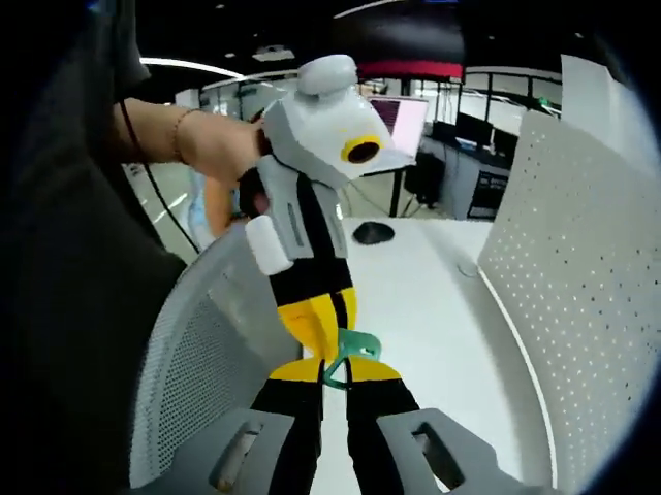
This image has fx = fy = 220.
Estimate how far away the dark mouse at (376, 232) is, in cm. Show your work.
Physical span: about 10.4 cm
Edges: (353, 232), (395, 232)
Apparent span = 395 - 353 = 42 px
Depth = focal length * physical span / apparent span = 220 * 10.4 / 42 = 54.5 cm
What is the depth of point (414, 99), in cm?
59.7
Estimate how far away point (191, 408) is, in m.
0.142
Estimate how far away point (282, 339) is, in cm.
30.5
